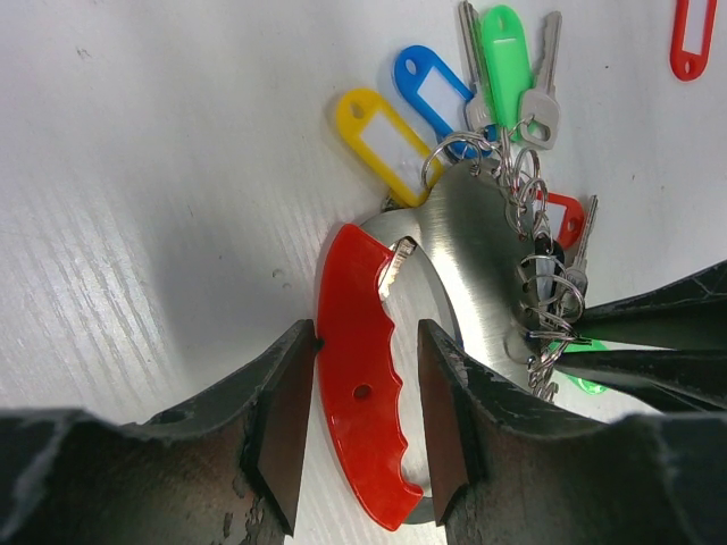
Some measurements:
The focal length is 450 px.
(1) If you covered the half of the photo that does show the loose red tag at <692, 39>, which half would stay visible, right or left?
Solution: left
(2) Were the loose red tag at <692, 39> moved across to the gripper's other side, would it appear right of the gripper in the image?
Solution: no
